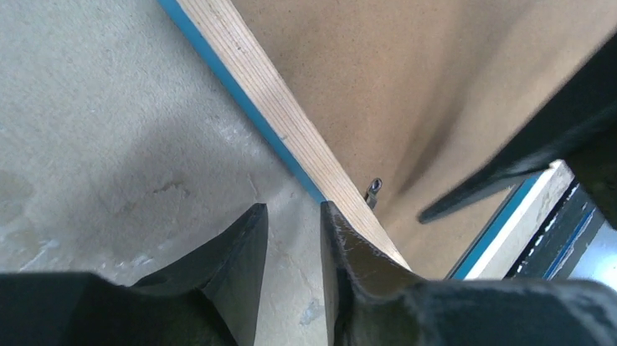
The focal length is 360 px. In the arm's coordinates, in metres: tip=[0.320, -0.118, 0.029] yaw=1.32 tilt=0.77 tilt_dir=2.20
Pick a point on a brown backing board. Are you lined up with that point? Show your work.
Brown backing board: at (422, 38)
Going straight down, the gripper lands at: (275, 195)
Error right in the picture ≈ 0.075 m
Error up in the picture ≈ 0.069 m
Picture right, in the arm's axes = (cos(yaw), sin(yaw)) = (cos(1.32), sin(1.32)) = (0.248, 0.969)
Picture up, in the arm's axes = (-sin(yaw), cos(yaw)) = (-0.969, 0.248)
Move = error right × picture right + error up × picture up = 0.075 × (0.248, 0.969) + 0.069 × (-0.969, 0.248) = (-0.048, 0.090) m
New position = tip + move = (0.320, -0.118) + (-0.048, 0.090) = (0.272, -0.028) m
Length of the move = √((-0.048)² + 0.090²) = 0.102 m
Lined up (within 0.02 m)? 0.102 ≥ 0.02, so no
